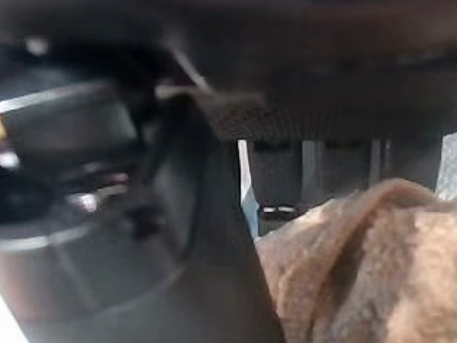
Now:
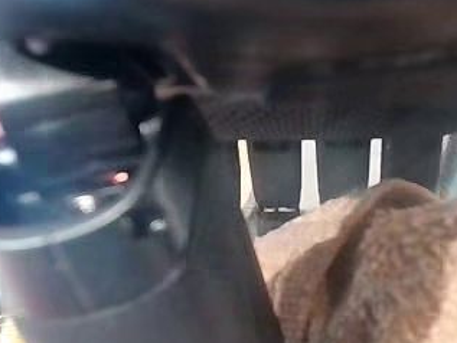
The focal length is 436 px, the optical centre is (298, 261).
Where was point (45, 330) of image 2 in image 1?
on the gripper
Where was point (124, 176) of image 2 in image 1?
moved
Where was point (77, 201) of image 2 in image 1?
moved
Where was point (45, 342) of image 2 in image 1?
on the gripper
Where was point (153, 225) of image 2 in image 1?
moved
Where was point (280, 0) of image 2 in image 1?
on the gripper
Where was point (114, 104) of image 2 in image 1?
on the gripper
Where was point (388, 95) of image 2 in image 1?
on the gripper
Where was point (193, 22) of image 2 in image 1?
on the gripper
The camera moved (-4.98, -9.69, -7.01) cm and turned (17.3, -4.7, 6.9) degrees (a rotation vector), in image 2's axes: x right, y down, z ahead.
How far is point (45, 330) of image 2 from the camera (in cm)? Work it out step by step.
Same point in image 1: it moves with the camera, so can't triangulate
Depth by eye ≈ 5.7 cm
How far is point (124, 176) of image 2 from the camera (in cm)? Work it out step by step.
Same point in image 1: it moved, so can't triangulate
Depth by eye ≈ 5.2 cm
